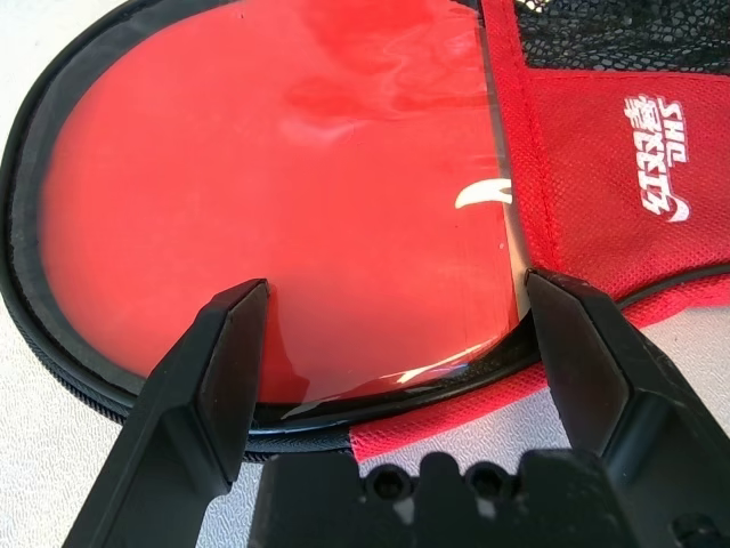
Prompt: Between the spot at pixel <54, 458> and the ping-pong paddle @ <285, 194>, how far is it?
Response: 3.9 in

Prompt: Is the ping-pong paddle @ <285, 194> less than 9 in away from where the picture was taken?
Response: yes

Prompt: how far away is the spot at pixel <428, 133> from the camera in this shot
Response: 5.8 in

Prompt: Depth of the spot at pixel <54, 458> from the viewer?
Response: 4.7 in

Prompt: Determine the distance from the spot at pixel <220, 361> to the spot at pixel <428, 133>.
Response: 3.9 in

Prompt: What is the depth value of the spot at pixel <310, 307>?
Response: 5.2 in

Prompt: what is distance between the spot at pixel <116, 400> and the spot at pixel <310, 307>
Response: 2.2 in

